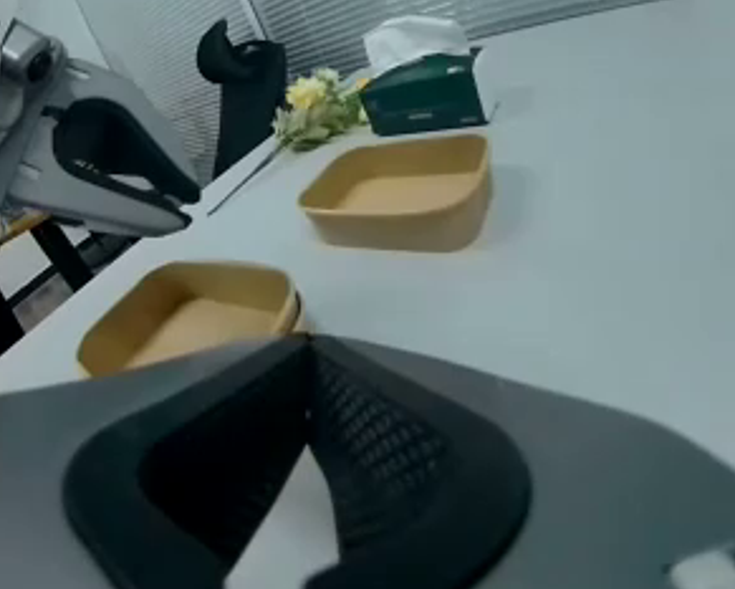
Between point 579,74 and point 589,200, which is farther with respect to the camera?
point 579,74

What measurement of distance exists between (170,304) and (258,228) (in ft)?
0.460

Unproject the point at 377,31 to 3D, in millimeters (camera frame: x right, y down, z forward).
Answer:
(22, -327, 405)

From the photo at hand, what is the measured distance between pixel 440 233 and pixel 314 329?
112 millimetres

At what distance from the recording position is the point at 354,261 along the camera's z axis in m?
0.318

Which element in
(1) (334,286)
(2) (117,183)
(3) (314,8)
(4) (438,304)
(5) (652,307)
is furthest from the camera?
(3) (314,8)

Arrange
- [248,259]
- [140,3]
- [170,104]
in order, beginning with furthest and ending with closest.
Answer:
[170,104], [140,3], [248,259]

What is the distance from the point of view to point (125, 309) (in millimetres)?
282

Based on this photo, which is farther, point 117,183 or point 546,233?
point 546,233

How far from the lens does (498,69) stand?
0.514 meters

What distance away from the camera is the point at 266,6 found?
0.822m

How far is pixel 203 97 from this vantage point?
1199 mm

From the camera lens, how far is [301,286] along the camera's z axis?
316mm

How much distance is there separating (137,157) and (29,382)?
0.303 meters

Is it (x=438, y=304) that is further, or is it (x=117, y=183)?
(x=438, y=304)

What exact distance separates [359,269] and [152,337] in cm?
18.2

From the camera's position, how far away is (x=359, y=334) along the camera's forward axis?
0.262 meters

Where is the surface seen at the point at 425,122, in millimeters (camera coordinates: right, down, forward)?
(76, -202, 430)

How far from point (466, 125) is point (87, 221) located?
39.5cm

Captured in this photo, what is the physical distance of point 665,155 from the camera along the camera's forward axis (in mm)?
257

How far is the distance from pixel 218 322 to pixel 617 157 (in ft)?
1.145

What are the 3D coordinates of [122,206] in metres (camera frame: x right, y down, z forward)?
(-0.130, -0.039, 0.175)

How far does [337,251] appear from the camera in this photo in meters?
0.334
